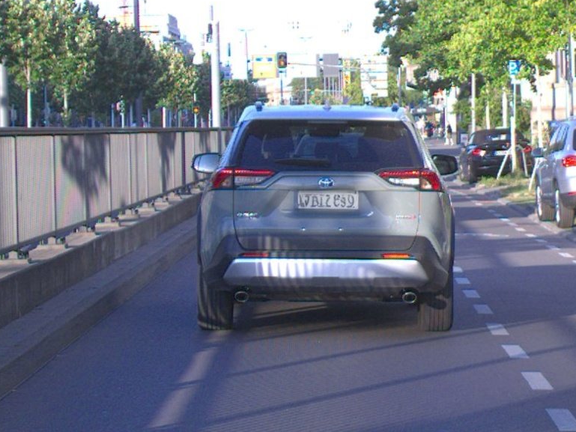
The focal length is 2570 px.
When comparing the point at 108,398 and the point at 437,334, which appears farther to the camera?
the point at 437,334

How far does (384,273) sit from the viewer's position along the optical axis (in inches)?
682

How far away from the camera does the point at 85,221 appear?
2226cm

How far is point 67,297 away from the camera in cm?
1960

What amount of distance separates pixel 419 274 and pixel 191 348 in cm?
161

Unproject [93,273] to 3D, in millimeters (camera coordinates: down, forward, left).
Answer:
(478, 21399, 1617)

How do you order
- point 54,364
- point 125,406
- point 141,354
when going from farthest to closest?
point 141,354
point 54,364
point 125,406

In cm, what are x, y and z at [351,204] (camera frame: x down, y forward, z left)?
(-8, 1743, -43)

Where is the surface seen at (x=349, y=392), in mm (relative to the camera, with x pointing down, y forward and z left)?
(988, 14460, -345)

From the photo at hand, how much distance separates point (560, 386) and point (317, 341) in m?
3.34

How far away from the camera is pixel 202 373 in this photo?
15.6 m

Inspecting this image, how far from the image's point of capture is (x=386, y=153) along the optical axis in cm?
1801

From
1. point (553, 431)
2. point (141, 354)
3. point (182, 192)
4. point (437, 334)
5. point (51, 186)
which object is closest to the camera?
point (553, 431)

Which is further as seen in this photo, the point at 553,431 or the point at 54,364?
the point at 54,364

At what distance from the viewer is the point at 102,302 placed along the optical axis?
19.1m

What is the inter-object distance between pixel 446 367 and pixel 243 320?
8.18 ft

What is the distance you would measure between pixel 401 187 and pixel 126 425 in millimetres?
4897

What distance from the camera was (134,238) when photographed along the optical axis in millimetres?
24791

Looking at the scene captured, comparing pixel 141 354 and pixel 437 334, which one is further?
pixel 437 334

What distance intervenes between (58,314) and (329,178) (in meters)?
2.26

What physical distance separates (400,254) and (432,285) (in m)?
0.33

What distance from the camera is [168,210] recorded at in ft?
101

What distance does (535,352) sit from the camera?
669 inches
